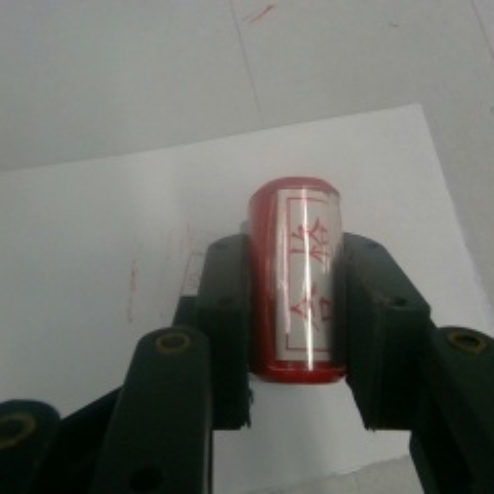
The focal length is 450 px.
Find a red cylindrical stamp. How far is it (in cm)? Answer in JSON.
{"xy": [297, 346], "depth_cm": 8.8}
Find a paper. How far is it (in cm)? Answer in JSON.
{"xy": [91, 231], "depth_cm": 13.7}
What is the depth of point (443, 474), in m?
0.065
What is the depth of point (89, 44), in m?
0.156
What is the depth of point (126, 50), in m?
0.156
